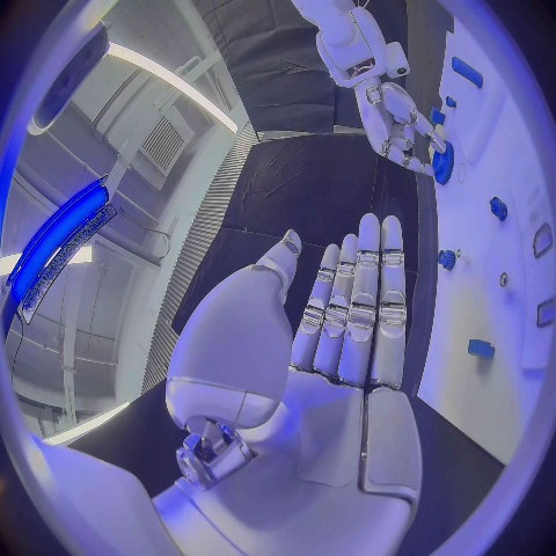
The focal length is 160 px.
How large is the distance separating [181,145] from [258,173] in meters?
1.77

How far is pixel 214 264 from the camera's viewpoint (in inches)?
40.57

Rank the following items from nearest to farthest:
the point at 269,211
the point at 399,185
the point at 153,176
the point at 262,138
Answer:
the point at 399,185 < the point at 269,211 < the point at 262,138 < the point at 153,176

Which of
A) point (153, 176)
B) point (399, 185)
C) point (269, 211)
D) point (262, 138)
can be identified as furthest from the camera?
point (153, 176)

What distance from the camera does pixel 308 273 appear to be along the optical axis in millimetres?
741

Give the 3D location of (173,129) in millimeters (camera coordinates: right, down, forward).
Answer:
(-1530, -1713, 1529)

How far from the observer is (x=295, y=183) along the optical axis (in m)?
0.90

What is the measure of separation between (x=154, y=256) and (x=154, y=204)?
713 millimetres

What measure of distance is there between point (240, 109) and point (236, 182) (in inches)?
57.68

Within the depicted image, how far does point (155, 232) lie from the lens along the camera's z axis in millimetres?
1846

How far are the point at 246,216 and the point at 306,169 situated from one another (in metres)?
0.47

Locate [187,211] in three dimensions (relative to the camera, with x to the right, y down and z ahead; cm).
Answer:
(-108.5, -63.3, 156.5)

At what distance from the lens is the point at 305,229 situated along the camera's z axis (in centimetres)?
80.5

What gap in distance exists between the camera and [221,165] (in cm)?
147.5

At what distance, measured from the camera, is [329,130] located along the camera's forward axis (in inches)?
36.95

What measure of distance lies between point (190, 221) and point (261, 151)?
0.95 m

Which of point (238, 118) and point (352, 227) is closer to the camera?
point (352, 227)

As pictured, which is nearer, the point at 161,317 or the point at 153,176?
the point at 161,317

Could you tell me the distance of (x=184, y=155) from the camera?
6.393ft

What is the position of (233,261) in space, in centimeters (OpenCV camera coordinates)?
(-30.0, -9.3, 96.3)

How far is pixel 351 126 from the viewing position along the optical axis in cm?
87.3

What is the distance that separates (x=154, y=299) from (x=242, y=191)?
143.1 cm
